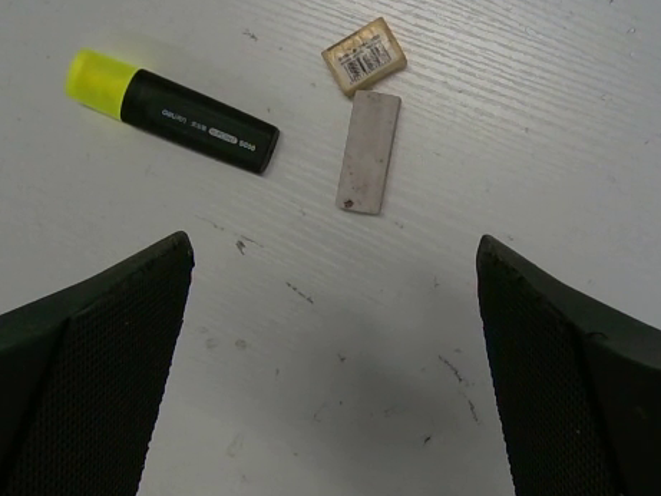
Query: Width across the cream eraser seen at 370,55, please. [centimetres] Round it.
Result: 3 cm
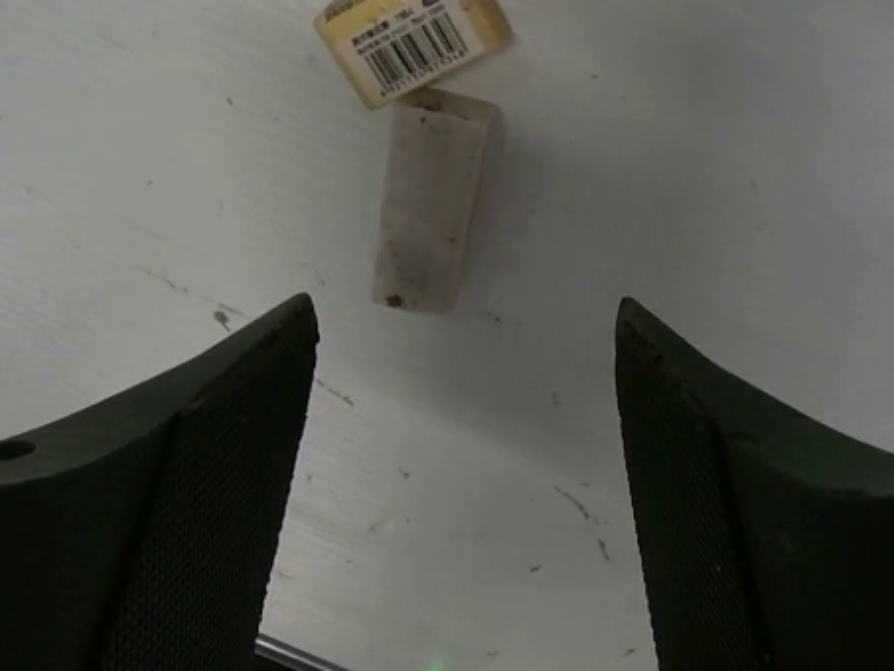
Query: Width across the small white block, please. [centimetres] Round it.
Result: 2 cm
